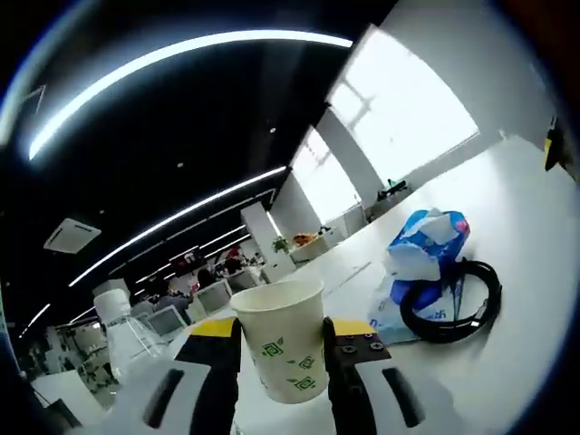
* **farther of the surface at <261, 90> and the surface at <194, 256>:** The surface at <194, 256>.
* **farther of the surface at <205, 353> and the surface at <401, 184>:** The surface at <401, 184>.
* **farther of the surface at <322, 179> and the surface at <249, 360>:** The surface at <322, 179>.
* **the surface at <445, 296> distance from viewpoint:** 15 cm.
